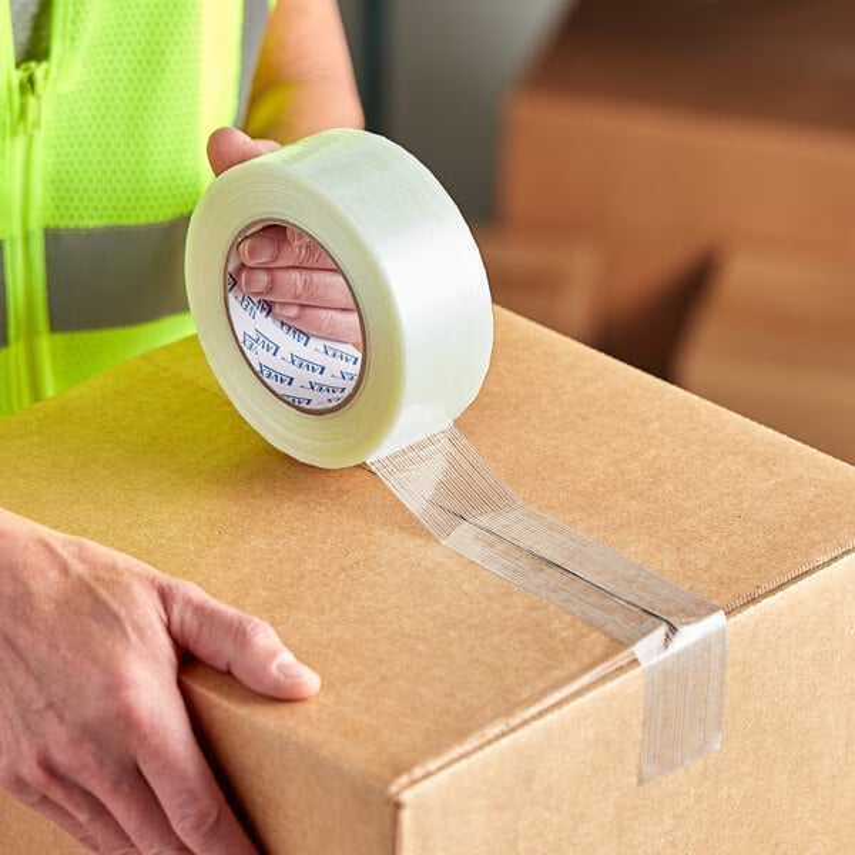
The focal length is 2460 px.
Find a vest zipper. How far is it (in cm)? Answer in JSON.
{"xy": [29, 247], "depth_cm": 109.7}
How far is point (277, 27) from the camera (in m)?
1.239
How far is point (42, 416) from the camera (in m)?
1.026
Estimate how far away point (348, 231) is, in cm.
92.1
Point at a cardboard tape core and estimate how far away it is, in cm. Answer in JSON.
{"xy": [288, 346], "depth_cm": 101.1}
